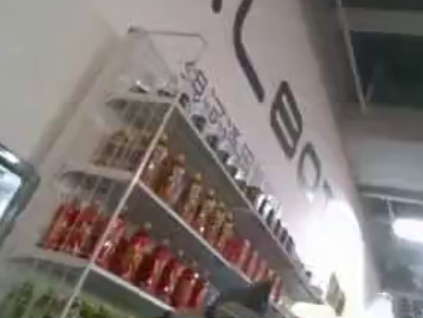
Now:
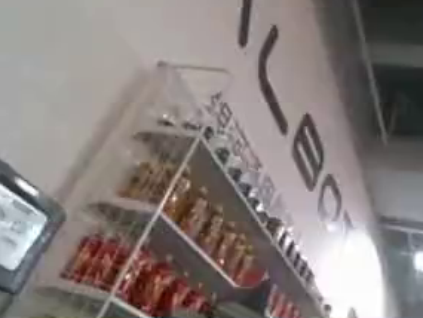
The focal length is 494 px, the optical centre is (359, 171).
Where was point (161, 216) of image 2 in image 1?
[138, 184]
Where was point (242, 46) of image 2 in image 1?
[216, 12]
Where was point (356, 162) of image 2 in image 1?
[335, 130]
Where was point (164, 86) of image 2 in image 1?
[136, 53]
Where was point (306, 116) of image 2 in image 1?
[283, 83]
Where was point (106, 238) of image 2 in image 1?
[82, 206]
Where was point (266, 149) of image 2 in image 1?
[243, 116]
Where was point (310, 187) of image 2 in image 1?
[289, 155]
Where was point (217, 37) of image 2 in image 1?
[190, 3]
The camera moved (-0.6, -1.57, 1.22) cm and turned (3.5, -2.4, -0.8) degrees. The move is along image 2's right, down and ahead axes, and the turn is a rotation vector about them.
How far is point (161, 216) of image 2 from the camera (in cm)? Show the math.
Match in image 1: (138, 184)
Lens distortion: small
Without the rotation = (138, 184) rotated by (-3.5, 2.4, 0.8) degrees = (161, 211)
Disparity in y = 211 - 216 = -5 px, too small to triangulate
Depth by eye ≈ 161.0 cm
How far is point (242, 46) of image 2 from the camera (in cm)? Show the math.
Match in image 1: (216, 12)
Lens distortion: small
Without the rotation = (216, 12) rotated by (-3.5, 2.4, 0.8) degrees = (242, 44)
Disparity in y = 44 - 46 = -2 px, too small to triangulate
Depth by eye ≈ 262.5 cm
